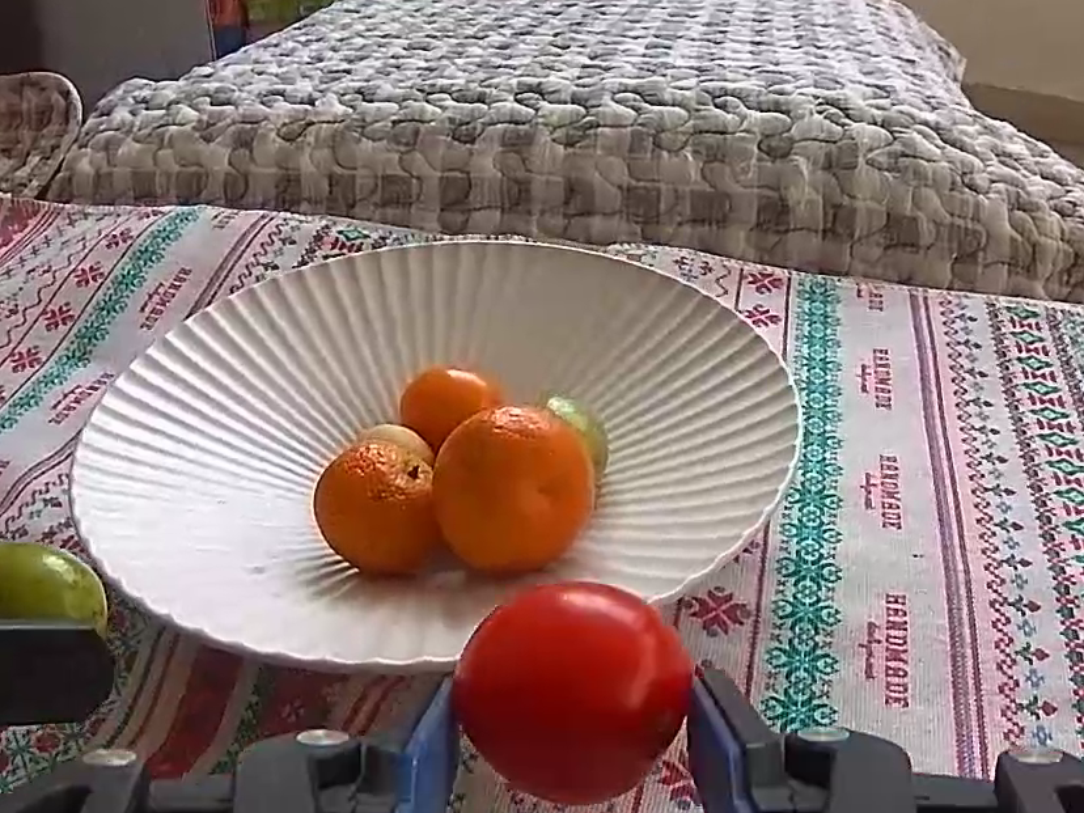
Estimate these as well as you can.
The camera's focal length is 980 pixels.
[request] If this photo were placed immediately to the left of another photo, would the white ribbed plate at 197,468 be closer to the join than to this photo's outer edge?
[reply] no
[request] If both were the same real size, which would look smaller in the photo: the mandarin at 509,473 or the red tomato at 575,680?
[reply] the mandarin
[request] If you cut the photo vertically between the mandarin at 509,473 and the green fruit at 0,580, would the green fruit at 0,580 be on the right-hand piece?
[reply] no
[request] Which side of the green fruit at 0,580, left or right in the camera view, faces away from the red tomato at 575,680?
[reply] left
